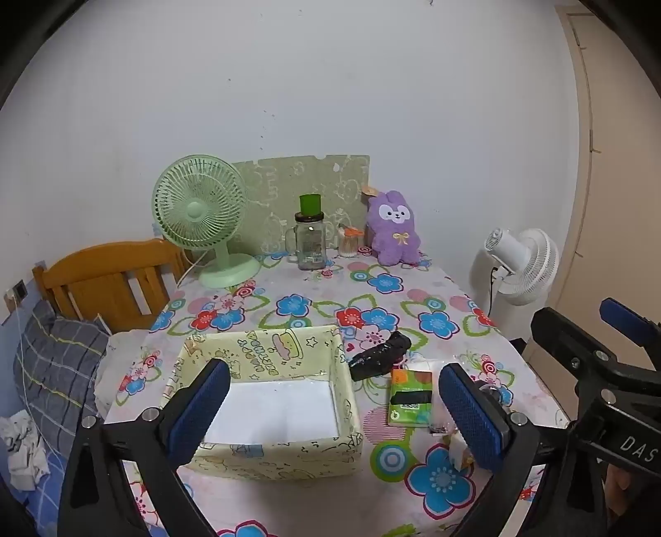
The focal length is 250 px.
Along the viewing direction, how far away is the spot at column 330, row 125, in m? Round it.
Approximately 0.60 metres.
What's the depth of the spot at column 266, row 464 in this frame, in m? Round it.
Roughly 0.19 metres.
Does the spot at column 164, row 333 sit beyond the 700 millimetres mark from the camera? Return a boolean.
False
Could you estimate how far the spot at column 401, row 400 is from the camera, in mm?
Somewhere near 283 millimetres.
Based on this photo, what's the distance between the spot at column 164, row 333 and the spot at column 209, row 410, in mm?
Around 467 millimetres, point to point.
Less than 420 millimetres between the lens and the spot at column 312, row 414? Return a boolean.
True
